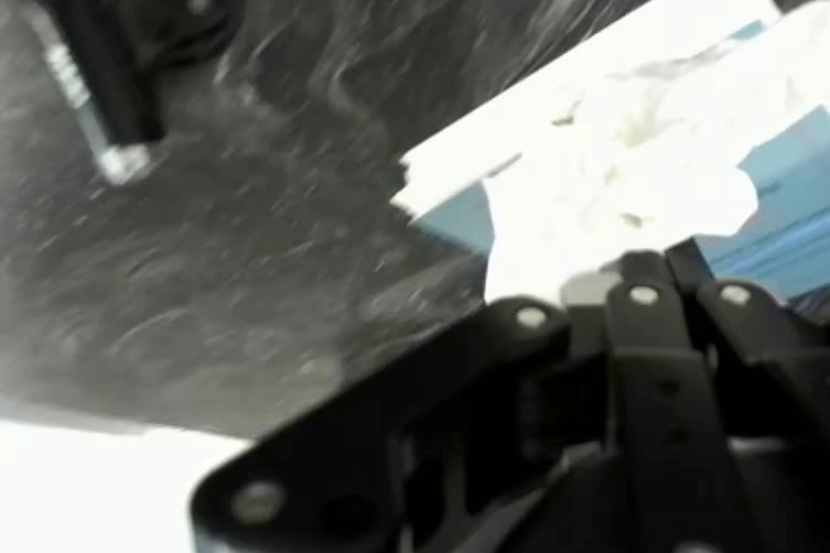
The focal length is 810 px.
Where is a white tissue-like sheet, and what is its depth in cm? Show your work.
Pixel: (621, 183)
Endpoints: (633, 68), (697, 233)
Apparent size = √((697 − 633)² + (233 − 68)²) = 177 px
Real size ≈ 3.4 cm
Distance = focal length × real size / apparent size = 810 × 3.4 / 177 = 15.6 cm
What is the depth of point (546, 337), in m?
0.116
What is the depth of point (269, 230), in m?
0.355
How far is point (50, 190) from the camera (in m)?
0.307
